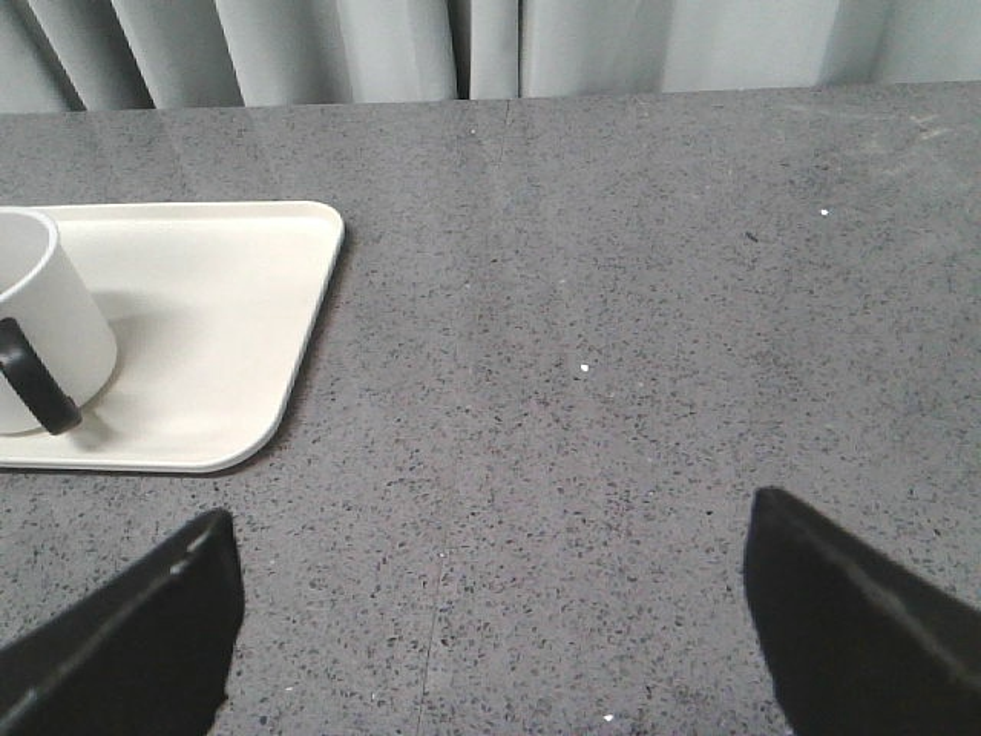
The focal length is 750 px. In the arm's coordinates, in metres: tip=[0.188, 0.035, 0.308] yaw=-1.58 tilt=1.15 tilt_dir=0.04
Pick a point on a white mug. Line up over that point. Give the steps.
White mug: pixel (55, 336)
Where the gripper would land: below the image
Error right in the image ≈ -0.239 m
Error up in the image ≈ 0.218 m
Image right, in the arm's axes = (cos(yaw), sin(yaw)) = (cos(-1.58), sin(-1.58)) = (-0.009, -1.000)
Image up, in the arm's axes = (-sin(yaw), cos(yaw)) = (1.000, -0.009)
Move = error right * image right + error up * image up = -0.239 * (-0.009, -1.000) + 0.218 * (1.000, -0.009) = (0.220, 0.237) m
Goal = tip + move = (0.188, 0.035) + (0.220, 0.237) = (0.408, 0.272) m
Length of the move = sqrt(0.220^2 + 0.237^2) = 0.323 m
Lined up already (within 0.02 m)? 0.323 >= 0.02, so no
